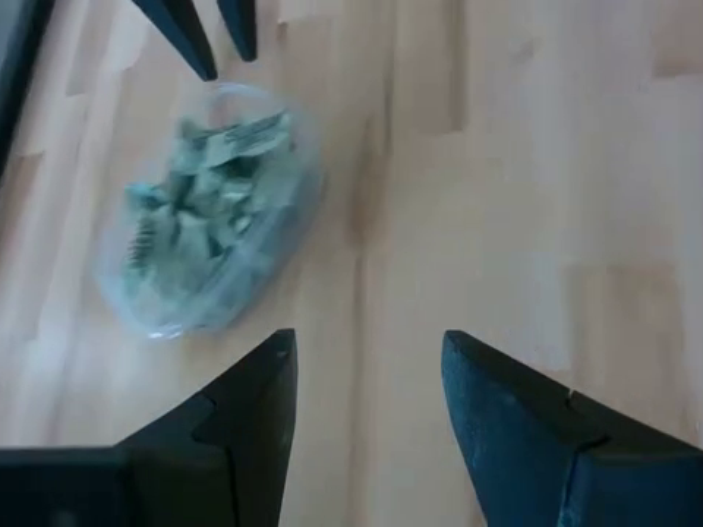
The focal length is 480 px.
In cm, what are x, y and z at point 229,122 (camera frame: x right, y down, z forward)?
(-8.6, -9.8, 32.7)

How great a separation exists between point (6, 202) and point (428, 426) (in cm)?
39.5

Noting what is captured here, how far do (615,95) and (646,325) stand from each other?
4.49 inches

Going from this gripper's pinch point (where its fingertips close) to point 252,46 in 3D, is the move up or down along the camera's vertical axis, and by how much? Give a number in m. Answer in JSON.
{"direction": "up", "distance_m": 0.117}

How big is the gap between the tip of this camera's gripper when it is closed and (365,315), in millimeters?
141

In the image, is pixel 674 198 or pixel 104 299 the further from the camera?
pixel 104 299

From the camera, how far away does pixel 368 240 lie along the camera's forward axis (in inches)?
10.33

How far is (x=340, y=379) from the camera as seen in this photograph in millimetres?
244

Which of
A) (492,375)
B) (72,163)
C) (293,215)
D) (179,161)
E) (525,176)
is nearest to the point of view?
(492,375)

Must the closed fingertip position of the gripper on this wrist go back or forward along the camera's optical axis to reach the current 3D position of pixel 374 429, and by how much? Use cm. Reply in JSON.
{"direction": "forward", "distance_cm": 12.1}

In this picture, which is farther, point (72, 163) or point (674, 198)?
point (72, 163)

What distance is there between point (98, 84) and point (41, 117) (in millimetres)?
67

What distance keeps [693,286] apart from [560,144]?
0.288 ft

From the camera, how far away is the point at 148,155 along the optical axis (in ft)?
1.135

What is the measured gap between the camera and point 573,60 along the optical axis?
0.826 feet

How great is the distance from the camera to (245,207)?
251 millimetres

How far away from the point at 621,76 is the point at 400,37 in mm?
127

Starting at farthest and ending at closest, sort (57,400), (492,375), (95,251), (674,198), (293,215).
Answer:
(95,251) > (57,400) > (293,215) > (674,198) > (492,375)

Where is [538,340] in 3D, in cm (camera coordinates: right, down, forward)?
(8.4, 3.5, 21.8)

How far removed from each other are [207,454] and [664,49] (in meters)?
0.280

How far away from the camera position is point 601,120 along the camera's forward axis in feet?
0.780

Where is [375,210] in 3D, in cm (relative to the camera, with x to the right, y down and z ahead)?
(1.3, -3.0, 26.6)

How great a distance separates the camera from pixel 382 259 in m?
0.256

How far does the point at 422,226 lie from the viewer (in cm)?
25.4

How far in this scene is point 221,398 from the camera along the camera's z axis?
7.0cm

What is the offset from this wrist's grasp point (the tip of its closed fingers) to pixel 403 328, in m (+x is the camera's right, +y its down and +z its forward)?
(0.021, 0.013, 0.131)

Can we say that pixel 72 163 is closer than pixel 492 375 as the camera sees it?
No
